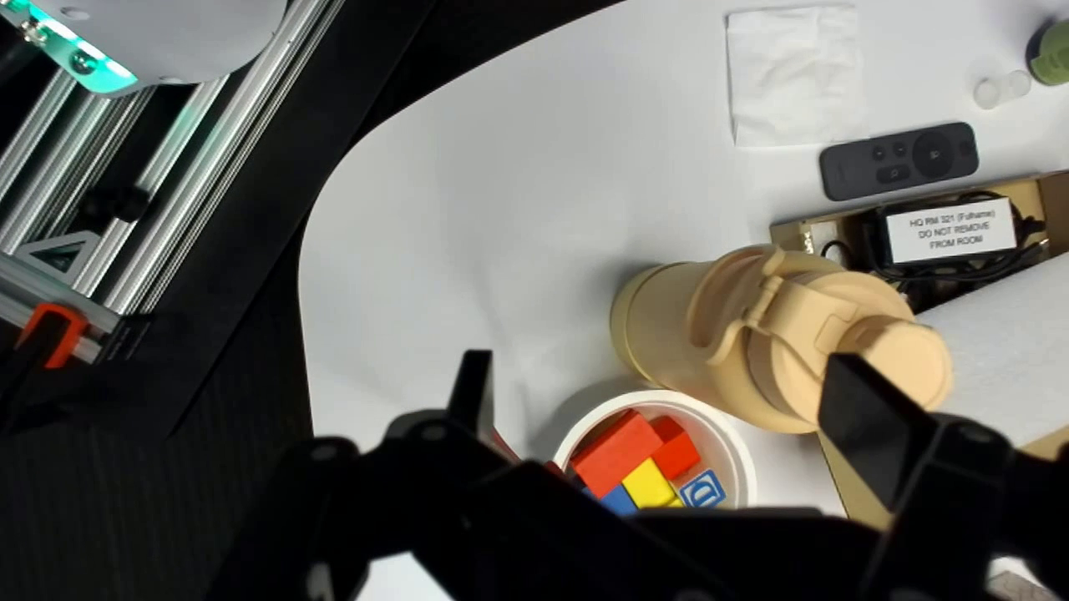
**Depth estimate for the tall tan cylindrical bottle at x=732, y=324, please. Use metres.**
0.267 metres.

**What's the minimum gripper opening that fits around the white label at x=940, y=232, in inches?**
1.5 inches.

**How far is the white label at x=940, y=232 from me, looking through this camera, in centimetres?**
46.2 centimetres.

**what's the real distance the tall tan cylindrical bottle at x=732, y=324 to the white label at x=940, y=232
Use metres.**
0.299 metres.

